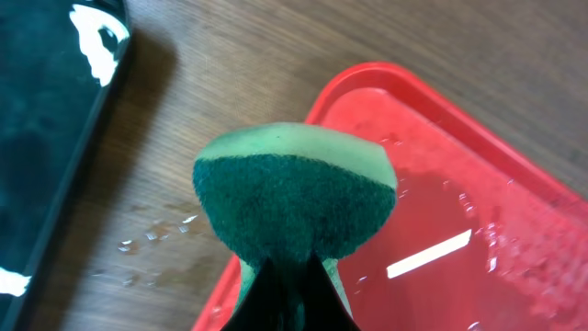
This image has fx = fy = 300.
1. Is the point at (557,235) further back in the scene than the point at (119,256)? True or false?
true
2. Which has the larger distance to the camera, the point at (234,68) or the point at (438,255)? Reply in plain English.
Checking the point at (234,68) against the point at (438,255), the farther from the camera turns out to be the point at (438,255).
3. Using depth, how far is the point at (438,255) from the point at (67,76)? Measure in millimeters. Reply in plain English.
As the crow flies, the point at (438,255) to the point at (67,76) is 280 mm.
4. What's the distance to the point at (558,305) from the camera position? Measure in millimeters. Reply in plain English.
In camera coordinates, the point at (558,305) has a depth of 271 mm.
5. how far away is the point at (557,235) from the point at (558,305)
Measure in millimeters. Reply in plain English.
The point at (558,305) and the point at (557,235) sit about 67 mm from each other.
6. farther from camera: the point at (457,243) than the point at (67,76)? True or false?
true
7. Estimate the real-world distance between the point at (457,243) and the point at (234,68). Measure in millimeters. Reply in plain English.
The 3D distance between the point at (457,243) and the point at (234,68) comes to 216 mm.
